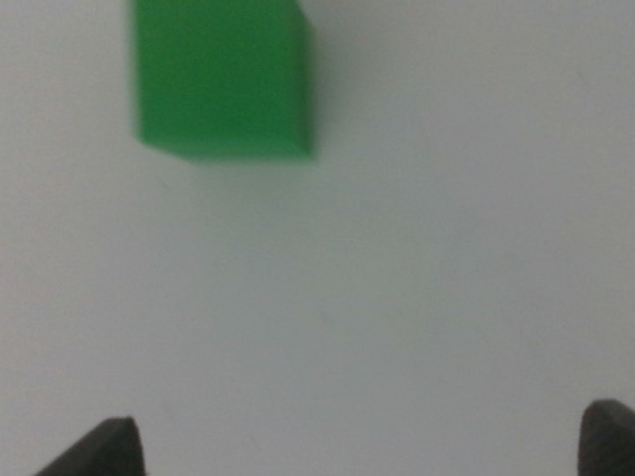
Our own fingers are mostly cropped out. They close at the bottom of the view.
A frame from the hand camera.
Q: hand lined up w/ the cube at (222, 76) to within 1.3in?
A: no
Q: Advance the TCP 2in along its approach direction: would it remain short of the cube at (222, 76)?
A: yes
